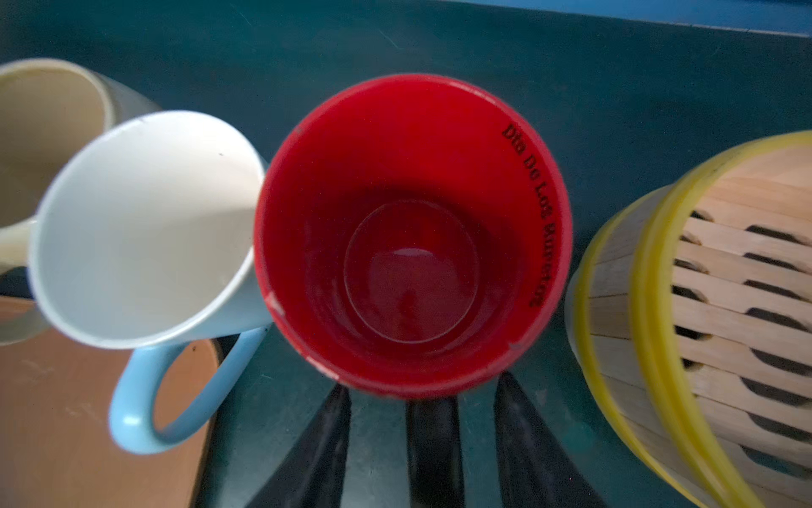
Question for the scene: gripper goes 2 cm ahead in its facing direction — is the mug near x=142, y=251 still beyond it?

Yes.

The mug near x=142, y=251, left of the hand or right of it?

Left.

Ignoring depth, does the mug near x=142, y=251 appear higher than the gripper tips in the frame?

Yes.

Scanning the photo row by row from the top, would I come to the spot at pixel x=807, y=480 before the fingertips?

No.

